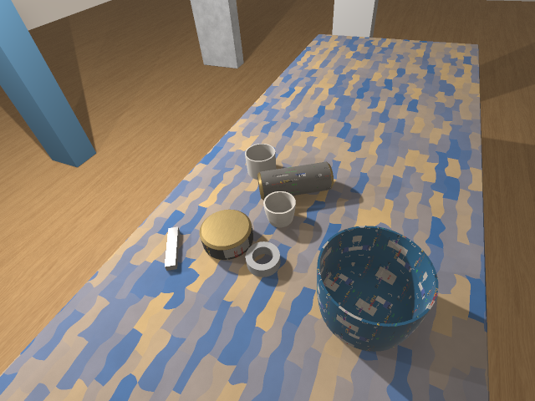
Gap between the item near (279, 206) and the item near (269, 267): 4 cm
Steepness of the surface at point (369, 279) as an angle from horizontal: 0°
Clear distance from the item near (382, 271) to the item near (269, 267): 7 cm
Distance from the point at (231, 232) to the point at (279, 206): 11 cm
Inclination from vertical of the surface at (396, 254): 3°
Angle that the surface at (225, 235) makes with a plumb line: 90°
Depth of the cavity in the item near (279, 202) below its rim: 4 cm
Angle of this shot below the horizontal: 45°
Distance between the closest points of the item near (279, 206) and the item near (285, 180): 1 cm
